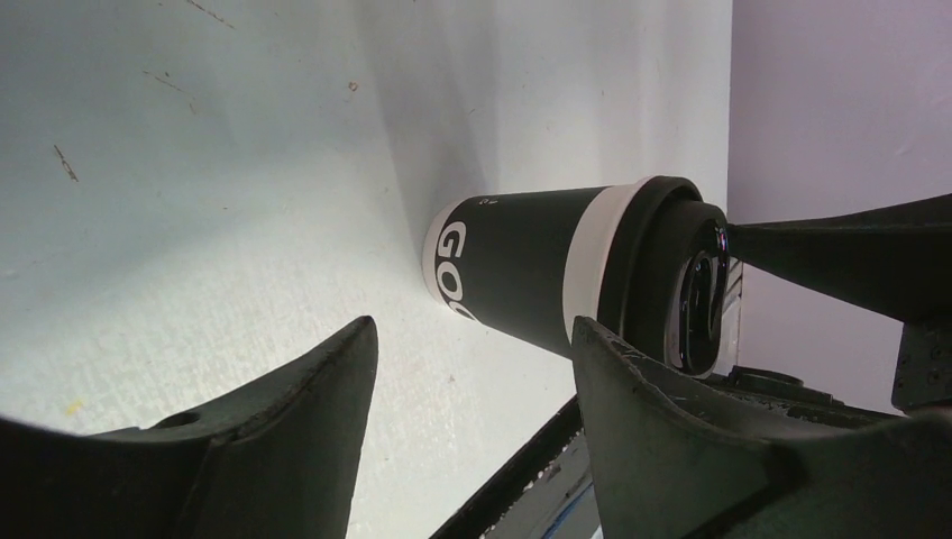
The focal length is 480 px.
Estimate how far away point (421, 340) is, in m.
0.255
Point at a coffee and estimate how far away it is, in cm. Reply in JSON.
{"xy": [528, 275], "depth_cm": 19.0}
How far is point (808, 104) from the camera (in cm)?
57.9
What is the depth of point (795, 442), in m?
0.045
